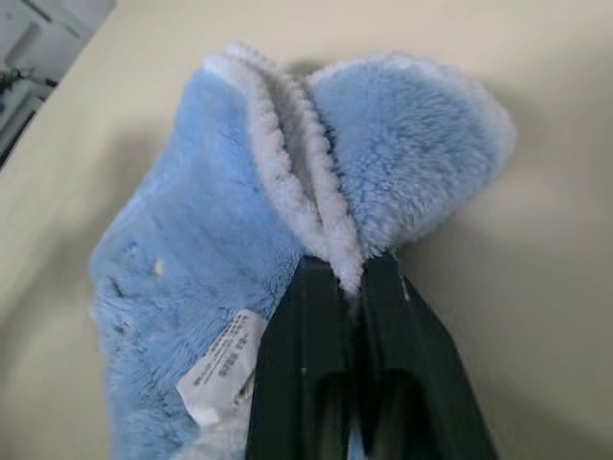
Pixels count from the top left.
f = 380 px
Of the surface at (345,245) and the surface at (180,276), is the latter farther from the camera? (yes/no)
Yes.
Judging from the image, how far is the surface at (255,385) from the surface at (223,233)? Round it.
About 6 centimetres.
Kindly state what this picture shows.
The picture shows a dark gripper grasping a soft, light blue cloth on a cream-coloured surface.
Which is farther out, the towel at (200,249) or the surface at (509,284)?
The towel at (200,249).
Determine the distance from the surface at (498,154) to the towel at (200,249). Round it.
About 9 centimetres.
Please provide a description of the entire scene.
A fluffy light blue cloth with pale edging lies on a plain cream-coloured surface, pinched between the dark jaws of a gripper. A white tag with printed text is visible on the cloth near the gripper. Part of a grey object with dark details appears in the upper left corner.
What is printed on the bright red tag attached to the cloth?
The tag is white, not red; its print is illegible.
